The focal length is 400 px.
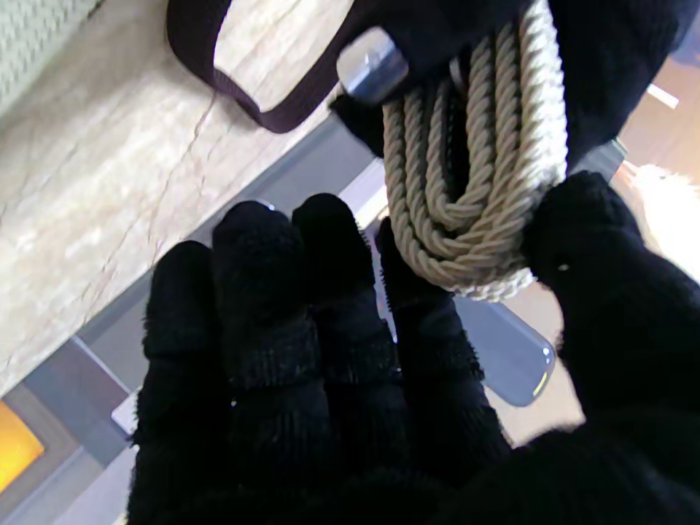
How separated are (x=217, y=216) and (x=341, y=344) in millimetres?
397

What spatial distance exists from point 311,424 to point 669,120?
0.732m

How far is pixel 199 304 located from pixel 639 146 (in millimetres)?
659

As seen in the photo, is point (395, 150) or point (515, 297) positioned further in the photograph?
point (515, 297)

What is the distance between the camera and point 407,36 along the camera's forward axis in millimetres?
88

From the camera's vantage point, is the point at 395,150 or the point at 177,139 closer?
the point at 395,150

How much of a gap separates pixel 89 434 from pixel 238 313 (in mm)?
381

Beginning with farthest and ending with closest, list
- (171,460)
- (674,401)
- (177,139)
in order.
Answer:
1. (177,139)
2. (171,460)
3. (674,401)

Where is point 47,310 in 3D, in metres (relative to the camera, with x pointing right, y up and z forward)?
(-0.244, -0.039, 0.330)

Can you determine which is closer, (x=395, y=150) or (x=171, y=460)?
(x=171, y=460)

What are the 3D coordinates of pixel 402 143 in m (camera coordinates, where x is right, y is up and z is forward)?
(0.015, 0.034, 0.112)

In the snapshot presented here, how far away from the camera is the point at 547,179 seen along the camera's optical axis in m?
0.089

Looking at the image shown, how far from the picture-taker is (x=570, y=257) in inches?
2.90

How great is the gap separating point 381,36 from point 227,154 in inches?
12.84

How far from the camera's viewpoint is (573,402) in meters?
0.405

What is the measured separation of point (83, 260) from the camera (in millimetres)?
321

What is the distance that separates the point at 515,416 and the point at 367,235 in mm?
244

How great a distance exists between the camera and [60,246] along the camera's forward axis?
0.287 m

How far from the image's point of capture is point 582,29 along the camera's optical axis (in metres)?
0.102

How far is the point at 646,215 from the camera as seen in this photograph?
500 mm

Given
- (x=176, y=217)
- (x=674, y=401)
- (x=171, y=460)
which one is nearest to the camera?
(x=674, y=401)

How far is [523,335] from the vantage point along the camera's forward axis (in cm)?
42.2

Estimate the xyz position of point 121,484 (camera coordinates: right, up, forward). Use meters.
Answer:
(-0.196, -0.191, 0.348)
